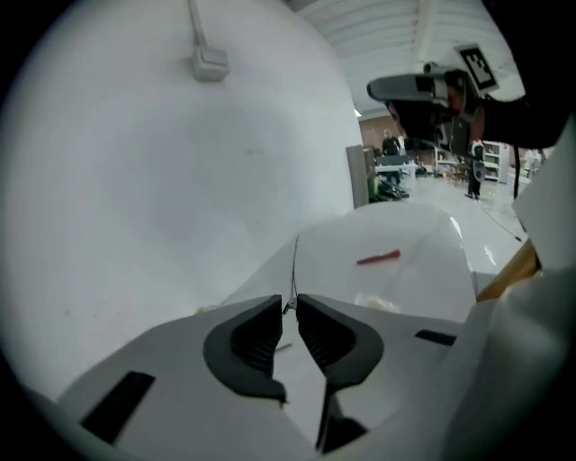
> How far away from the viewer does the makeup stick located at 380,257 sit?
12.3 inches
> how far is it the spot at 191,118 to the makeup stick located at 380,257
22.1 inches
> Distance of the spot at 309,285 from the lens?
12.1 inches
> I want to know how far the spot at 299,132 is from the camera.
19.5 inches
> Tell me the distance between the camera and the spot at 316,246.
16.8 inches
